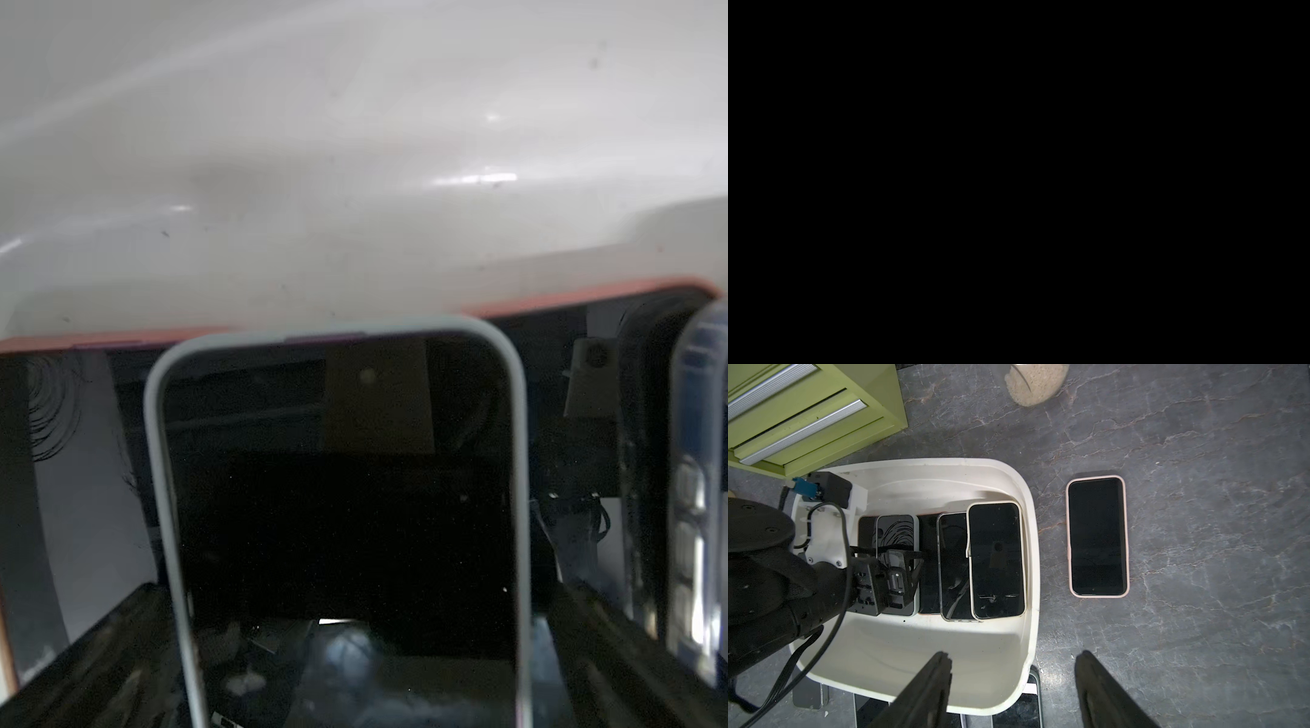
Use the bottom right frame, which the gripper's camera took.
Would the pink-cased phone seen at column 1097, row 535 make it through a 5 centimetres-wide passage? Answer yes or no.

No

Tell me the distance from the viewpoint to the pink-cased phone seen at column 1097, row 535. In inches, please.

11 inches

